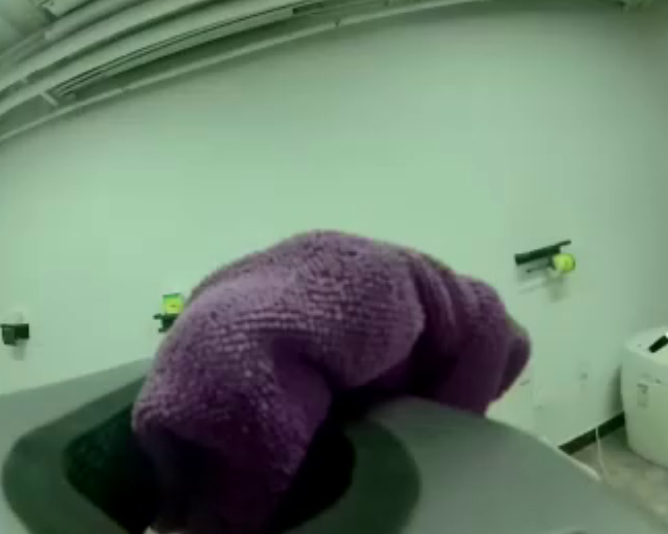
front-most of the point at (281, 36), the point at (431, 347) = point at (431, 347)
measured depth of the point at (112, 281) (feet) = 4.5
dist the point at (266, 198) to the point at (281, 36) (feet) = 3.0
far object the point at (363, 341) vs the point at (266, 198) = point at (266, 198)
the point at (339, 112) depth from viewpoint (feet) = 4.9
